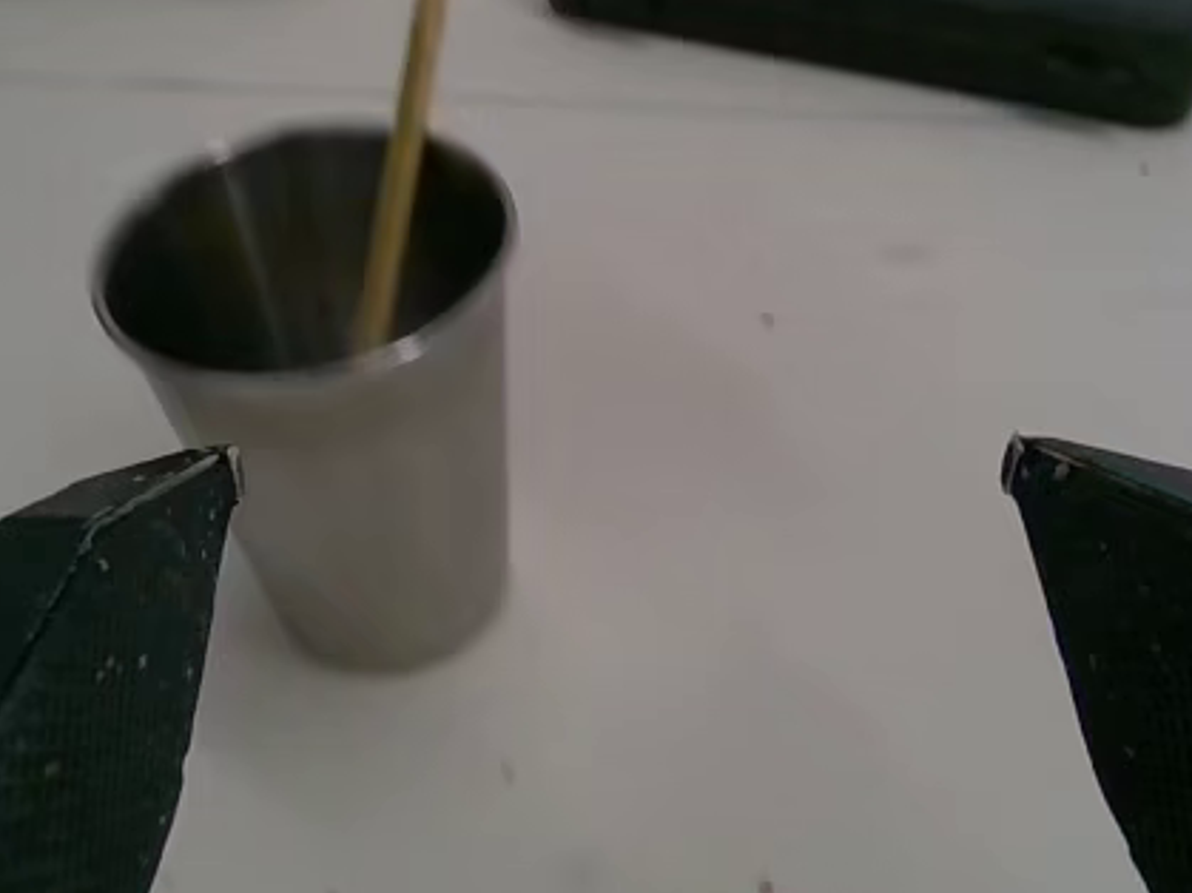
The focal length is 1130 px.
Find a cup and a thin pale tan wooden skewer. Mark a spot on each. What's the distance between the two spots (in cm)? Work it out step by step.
Cup: at (374, 519), depth ≈ 17.8 cm
Thin pale tan wooden skewer: at (374, 319), depth ≈ 19.3 cm
Offset across the image ≈ 3.3 cm
Depth offset = 19.3 − 17.8 = 1.5 cm
Straight-line distance = √(offset across the image² + depth offset²) = √(3.3² + 1.5²) = 3.6 cm
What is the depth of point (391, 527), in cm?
18.1
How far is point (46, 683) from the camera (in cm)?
6.6
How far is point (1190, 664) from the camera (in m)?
0.076
